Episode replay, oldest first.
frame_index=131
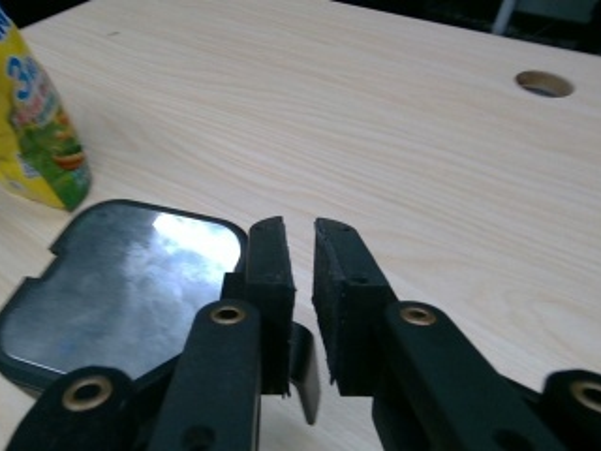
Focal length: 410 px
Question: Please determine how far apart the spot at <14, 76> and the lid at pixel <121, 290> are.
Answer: approximately 16.1 cm

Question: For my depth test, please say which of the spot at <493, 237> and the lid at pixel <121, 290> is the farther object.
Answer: the spot at <493, 237>

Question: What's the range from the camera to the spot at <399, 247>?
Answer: approximately 26.0 cm

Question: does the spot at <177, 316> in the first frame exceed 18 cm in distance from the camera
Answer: nope

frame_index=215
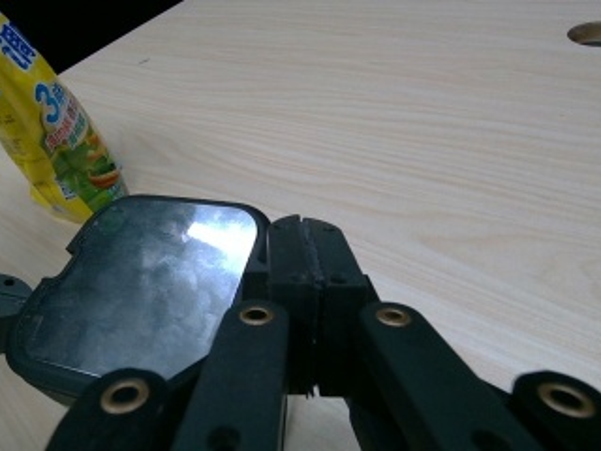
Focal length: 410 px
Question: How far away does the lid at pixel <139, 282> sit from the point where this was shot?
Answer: approximately 12.4 cm

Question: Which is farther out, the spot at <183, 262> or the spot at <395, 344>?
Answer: the spot at <183, 262>

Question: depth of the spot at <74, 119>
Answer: approximately 24.1 cm

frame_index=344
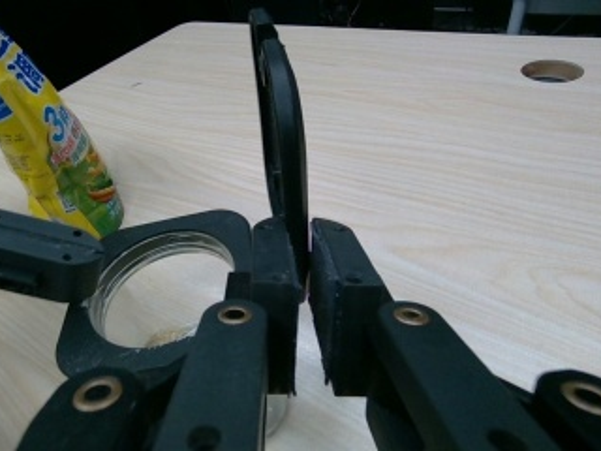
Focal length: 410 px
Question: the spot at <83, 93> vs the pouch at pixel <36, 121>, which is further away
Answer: the spot at <83, 93>

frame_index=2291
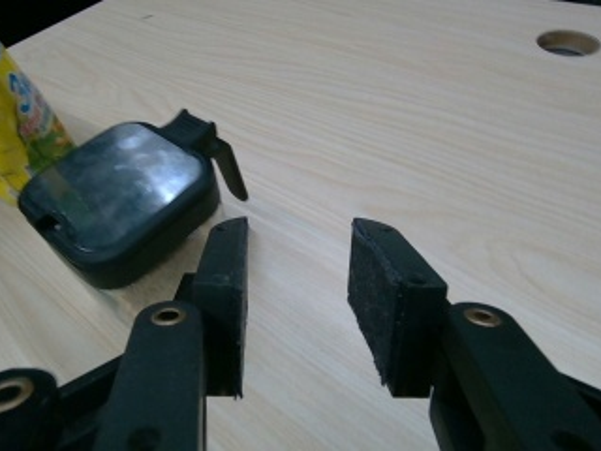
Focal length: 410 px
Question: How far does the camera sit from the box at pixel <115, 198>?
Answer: approximately 16.6 cm

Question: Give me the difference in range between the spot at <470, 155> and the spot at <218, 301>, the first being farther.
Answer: approximately 23.0 cm

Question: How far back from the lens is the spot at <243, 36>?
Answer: approximately 44.5 cm

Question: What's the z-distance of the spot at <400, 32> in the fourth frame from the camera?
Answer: approximately 42.5 cm

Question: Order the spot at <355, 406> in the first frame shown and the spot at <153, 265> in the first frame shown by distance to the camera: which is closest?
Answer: the spot at <153, 265> in the first frame shown

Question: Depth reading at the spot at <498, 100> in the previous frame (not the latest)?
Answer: approximately 37.6 cm

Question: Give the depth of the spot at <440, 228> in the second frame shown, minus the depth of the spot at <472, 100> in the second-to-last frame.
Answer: -14.2 cm

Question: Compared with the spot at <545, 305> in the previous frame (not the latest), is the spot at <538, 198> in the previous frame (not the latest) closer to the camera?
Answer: nope

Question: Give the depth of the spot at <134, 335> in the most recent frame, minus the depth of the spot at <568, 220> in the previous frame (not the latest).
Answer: -20.3 cm

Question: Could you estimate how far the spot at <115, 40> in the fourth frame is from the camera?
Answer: approximately 46.2 cm

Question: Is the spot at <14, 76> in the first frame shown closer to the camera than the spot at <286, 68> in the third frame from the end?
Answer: yep

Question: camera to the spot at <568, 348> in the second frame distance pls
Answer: approximately 18.4 cm

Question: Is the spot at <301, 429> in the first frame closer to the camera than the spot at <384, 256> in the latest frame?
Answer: nope

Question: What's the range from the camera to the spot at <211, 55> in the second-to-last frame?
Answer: approximately 54.5 cm

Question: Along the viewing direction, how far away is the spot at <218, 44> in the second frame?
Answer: approximately 47.9 cm

